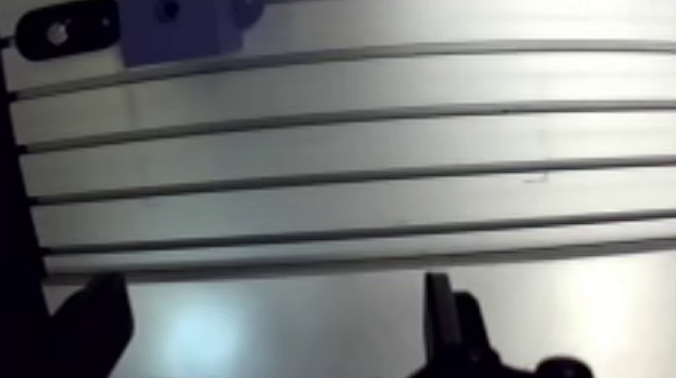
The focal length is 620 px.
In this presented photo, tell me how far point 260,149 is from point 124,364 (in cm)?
25.8

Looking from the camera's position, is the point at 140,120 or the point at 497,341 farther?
the point at 497,341

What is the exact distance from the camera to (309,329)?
538mm

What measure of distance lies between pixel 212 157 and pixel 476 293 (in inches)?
9.97

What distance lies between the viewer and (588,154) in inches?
19.07

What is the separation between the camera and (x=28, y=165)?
0.517 metres

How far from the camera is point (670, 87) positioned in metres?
0.461

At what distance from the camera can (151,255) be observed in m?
0.538

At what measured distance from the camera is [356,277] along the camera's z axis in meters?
0.521

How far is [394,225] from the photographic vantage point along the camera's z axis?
514 mm

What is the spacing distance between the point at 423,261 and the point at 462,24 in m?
0.201

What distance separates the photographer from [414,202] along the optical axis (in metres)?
0.506

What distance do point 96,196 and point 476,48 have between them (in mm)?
353

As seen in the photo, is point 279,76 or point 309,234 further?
point 309,234

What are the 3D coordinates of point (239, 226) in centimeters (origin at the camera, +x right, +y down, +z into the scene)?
(-8.4, 3.2, 52.1)

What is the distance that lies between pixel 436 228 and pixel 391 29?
0.170m

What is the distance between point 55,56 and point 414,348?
0.407 metres

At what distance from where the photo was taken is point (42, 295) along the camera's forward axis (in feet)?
1.762

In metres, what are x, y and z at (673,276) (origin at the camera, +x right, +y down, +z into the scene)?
(0.308, 0.079, 0.500)

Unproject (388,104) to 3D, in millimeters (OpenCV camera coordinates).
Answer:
(40, -67, 483)

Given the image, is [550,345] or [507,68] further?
[550,345]
